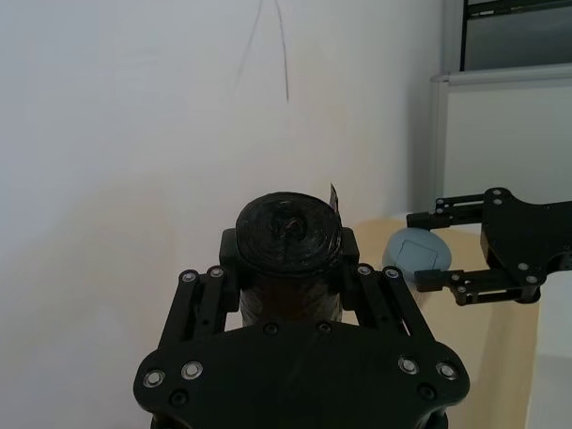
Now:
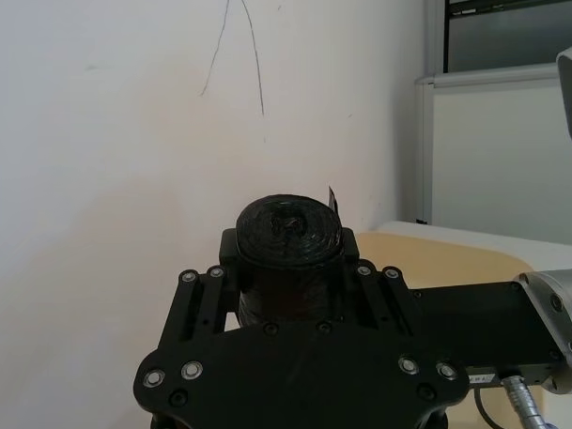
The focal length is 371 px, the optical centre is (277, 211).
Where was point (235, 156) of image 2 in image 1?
[261, 139]
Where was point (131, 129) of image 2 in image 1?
[177, 108]
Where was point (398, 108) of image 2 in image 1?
[413, 105]
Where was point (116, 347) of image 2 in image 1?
[156, 299]
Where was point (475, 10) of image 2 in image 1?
[493, 12]
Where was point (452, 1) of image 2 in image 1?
[470, 2]
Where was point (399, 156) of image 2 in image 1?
[413, 151]
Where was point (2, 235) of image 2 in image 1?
[74, 189]
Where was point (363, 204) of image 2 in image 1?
[376, 195]
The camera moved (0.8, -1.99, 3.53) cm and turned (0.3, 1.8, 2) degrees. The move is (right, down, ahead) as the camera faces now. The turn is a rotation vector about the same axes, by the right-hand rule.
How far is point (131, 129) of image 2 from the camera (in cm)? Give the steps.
In image 1: (177, 108)
Lens distortion: small
With the camera's turn undone = (177, 108) rotated by (-0.3, -1.8, -2) degrees = (161, 113)
Parallax in x = 161 - 131 = 30 px
Pixels from centre = 161 - 277 = -116 px
Depth = (focal length × move right - pixels from centre × move ahead) / parallax = (371 × 0.8 - (-116) × 3.53) / 30 = (296.8 - (-409.48)) / 30 = 706.28 / 30 = 23.5 cm
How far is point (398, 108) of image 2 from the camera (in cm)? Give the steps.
In image 1: (413, 105)
Lens distortion: small
With the camera's turn undone = (413, 105) rotated by (-0.3, -1.8, -2) degrees = (396, 104)
Parallax in y = 104 - 108 = -4 px, too small to triangulate
Depth ≈ 75.0 cm
